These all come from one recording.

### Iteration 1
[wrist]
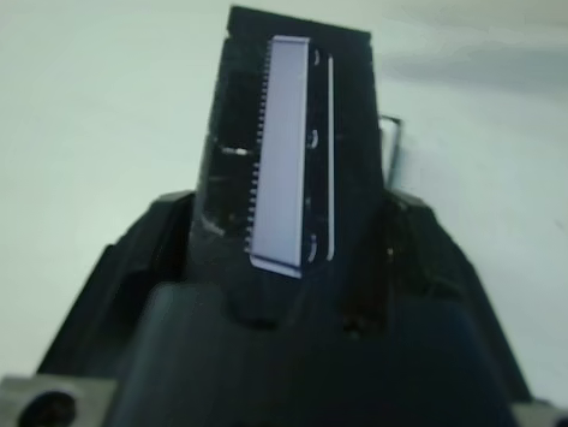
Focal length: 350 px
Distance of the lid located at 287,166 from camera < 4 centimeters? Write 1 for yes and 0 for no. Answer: 0

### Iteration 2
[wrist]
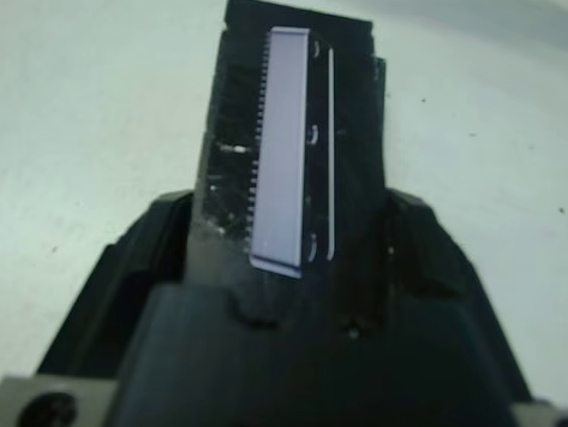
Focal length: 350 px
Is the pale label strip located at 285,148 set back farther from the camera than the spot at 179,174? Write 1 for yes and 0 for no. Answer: 0
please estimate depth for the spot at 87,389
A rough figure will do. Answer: about 5 centimeters
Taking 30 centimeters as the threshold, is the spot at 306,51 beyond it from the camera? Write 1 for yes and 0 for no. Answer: 0
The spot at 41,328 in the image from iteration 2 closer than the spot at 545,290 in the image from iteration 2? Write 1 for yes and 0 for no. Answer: 1
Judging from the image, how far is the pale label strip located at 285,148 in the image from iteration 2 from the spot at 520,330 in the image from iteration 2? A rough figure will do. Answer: about 13 centimeters
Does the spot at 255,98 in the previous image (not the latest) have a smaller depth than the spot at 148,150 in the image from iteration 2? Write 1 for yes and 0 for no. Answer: 1
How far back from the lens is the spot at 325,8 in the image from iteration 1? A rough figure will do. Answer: about 36 centimeters
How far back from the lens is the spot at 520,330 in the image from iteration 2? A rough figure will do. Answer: about 15 centimeters
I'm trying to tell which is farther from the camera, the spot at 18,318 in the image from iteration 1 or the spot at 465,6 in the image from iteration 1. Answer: the spot at 465,6 in the image from iteration 1
